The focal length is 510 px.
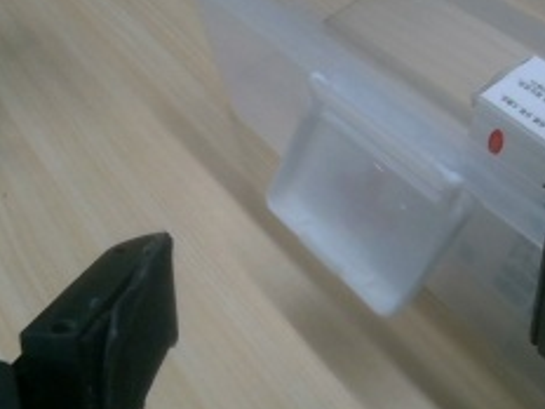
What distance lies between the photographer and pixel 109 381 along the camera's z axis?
7.1cm

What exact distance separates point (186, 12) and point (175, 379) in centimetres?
25.6

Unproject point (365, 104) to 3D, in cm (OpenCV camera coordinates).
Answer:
(2.9, -3.0, 15.6)

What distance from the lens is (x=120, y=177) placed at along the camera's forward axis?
11.46 inches

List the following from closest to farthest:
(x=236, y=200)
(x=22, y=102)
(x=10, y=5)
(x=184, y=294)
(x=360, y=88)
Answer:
(x=360, y=88) < (x=184, y=294) < (x=236, y=200) < (x=22, y=102) < (x=10, y=5)

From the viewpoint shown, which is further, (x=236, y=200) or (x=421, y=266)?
(x=236, y=200)

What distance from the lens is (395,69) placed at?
304mm

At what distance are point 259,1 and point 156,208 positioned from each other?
0.124m

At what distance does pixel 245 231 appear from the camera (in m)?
0.257

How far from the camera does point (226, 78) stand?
0.283m

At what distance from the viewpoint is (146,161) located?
29.5 centimetres

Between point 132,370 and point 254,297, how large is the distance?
15.8cm

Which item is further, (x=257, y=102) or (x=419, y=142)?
(x=257, y=102)

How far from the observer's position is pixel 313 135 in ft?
0.592

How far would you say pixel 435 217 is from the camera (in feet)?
0.485

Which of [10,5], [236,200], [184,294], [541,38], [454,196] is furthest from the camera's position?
[10,5]

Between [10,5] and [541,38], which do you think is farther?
[10,5]

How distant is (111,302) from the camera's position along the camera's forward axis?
0.076m

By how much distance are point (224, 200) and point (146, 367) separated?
187mm

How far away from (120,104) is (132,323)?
0.875 ft

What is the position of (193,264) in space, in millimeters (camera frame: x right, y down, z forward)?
(-38, 29, 252)

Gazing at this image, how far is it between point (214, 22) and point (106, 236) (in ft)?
0.396

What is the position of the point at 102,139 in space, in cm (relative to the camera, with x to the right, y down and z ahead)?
(-10.0, -3.8, 31.0)
